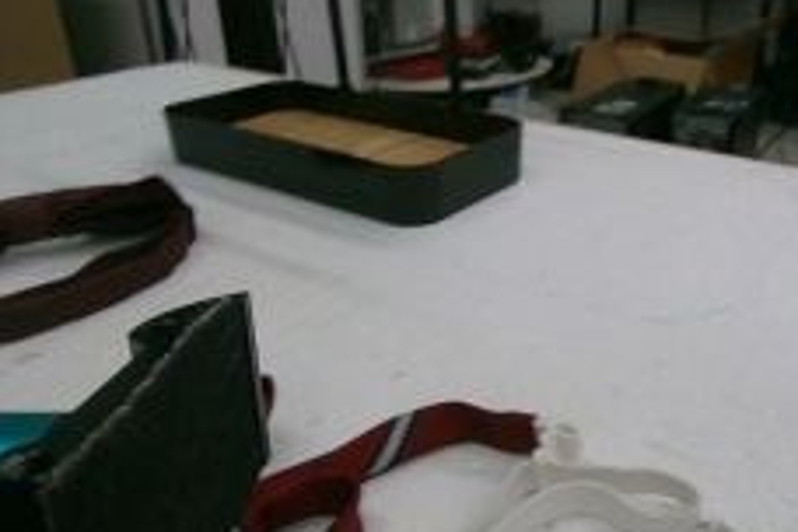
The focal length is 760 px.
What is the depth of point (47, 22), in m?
1.832
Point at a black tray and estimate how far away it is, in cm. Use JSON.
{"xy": [393, 194], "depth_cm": 34.8}
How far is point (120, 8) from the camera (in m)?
2.168
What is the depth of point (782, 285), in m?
0.303
